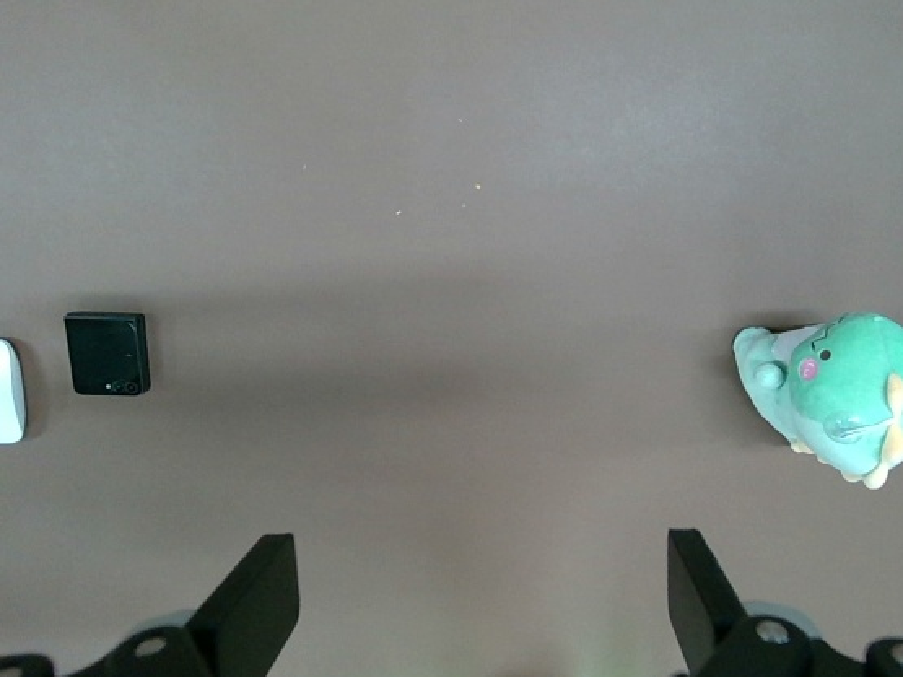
Moving straight along its axis, the tool tip reaches the level of the green plush toy @ [846, 394] after 29 centimetres.
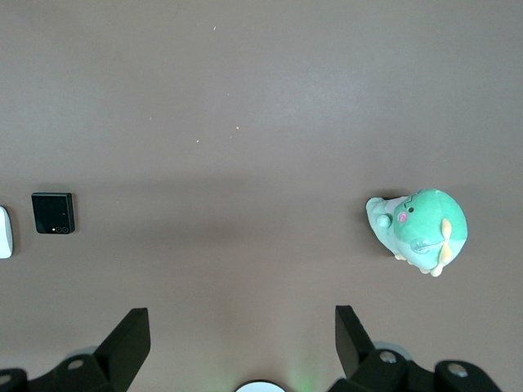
Moving straight along its axis, the tool tip reaches the level of the plush toy after 30 centimetres.
